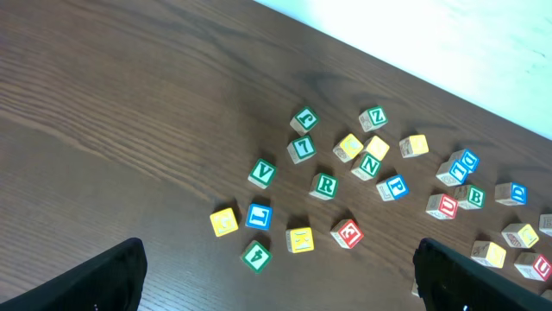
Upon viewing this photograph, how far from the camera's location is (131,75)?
0.424m

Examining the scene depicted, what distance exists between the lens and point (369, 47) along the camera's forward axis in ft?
1.670

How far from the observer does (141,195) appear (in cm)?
38.5

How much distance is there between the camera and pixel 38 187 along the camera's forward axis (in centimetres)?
36.4

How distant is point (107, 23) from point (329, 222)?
0.466 m

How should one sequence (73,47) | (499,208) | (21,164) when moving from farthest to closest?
(499,208) → (73,47) → (21,164)

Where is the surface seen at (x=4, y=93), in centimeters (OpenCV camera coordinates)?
(-37.9, -8.6, 38.5)

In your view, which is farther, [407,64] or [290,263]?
[407,64]

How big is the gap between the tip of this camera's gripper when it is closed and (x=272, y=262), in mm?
323

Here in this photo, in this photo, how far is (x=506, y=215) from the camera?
19.22 inches

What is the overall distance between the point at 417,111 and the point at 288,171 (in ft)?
0.887

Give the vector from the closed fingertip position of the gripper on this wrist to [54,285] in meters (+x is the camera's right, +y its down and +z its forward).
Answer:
(-0.050, -0.004, -0.032)

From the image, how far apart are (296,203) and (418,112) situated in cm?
28.5

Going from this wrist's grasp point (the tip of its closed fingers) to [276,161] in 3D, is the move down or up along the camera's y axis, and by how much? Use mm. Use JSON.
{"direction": "up", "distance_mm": 24}

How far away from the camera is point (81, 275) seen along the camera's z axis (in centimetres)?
6.8

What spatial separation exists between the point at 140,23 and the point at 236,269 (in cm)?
41.0

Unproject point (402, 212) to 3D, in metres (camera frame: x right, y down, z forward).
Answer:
(0.201, 0.093, 0.452)

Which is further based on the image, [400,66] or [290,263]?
[400,66]

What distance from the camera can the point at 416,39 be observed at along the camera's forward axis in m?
0.454

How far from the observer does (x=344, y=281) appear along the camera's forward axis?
0.408 metres

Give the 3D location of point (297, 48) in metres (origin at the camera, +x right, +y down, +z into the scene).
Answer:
(0.035, -0.187, 0.491)

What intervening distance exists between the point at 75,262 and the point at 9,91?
0.255 metres

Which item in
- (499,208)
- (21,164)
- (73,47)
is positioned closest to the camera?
(21,164)

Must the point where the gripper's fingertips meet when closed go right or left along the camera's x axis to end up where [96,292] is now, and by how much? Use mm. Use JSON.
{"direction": "left", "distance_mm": 46}

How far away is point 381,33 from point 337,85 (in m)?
0.111

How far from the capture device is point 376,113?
0.453 metres

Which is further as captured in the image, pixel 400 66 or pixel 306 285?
pixel 400 66
